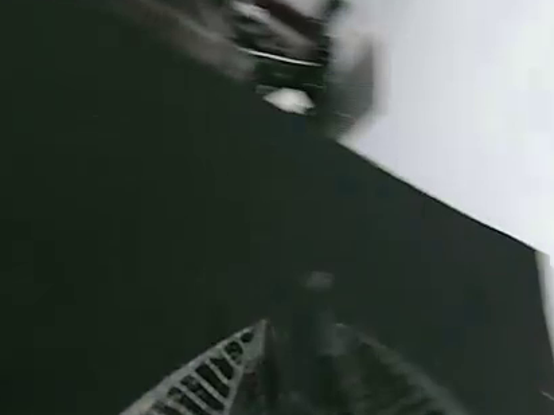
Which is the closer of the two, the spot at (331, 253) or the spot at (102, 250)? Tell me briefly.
The spot at (102, 250) is closer.
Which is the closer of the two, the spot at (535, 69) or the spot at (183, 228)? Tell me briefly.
The spot at (183, 228) is closer.
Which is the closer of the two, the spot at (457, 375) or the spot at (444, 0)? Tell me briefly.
The spot at (457, 375) is closer.
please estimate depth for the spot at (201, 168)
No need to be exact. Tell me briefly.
About 482 mm.
